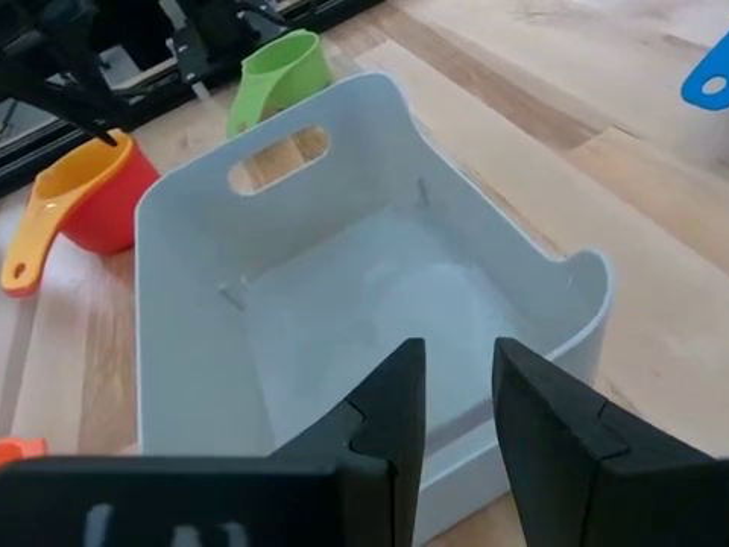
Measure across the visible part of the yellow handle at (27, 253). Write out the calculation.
Real span ≈ 7.0 cm
Endpoints: (8, 294), (55, 198)
Span in pixels = √((55 - 8)² + (294 - 198)²) = 107 px
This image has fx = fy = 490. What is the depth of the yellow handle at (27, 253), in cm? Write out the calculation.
Distance from the camera = focal length · real span / span in pixels = 490 · 7.0 / 107 = 32.1 cm
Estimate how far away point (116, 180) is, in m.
0.340
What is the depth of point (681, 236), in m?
0.231
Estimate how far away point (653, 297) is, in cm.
21.5
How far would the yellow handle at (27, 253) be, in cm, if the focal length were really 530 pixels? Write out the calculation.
Distance from the camera = focal length · real span / span in pixels = 530 · 7.0 / 107 = 34.7 cm
